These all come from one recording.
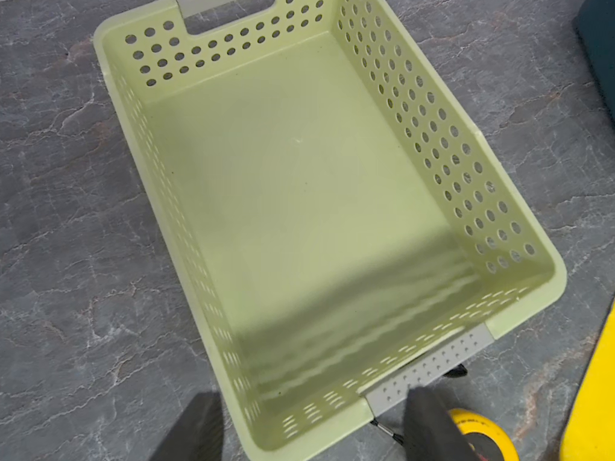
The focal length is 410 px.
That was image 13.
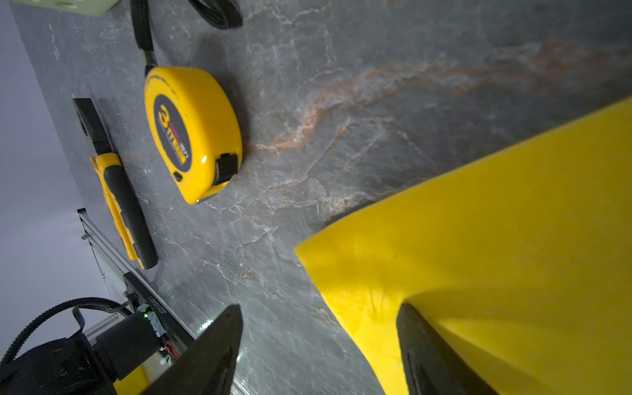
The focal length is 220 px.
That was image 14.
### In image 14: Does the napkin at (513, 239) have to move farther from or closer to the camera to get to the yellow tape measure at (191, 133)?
farther

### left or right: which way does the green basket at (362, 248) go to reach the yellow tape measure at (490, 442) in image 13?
right

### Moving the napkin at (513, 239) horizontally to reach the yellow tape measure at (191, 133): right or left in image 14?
left

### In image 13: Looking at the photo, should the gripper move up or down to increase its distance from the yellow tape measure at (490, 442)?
up

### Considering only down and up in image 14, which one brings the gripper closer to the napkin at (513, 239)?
up

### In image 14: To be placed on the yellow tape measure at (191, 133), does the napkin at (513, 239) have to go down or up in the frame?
up

